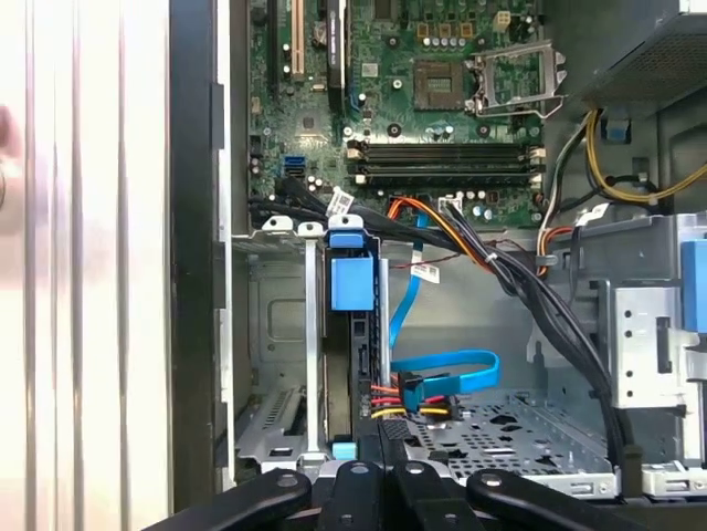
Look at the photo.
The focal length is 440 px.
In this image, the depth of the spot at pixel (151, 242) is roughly 37.5 centimeters.
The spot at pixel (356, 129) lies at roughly 36.3 centimeters from the camera.
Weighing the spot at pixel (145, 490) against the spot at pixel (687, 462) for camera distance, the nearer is the spot at pixel (687, 462).
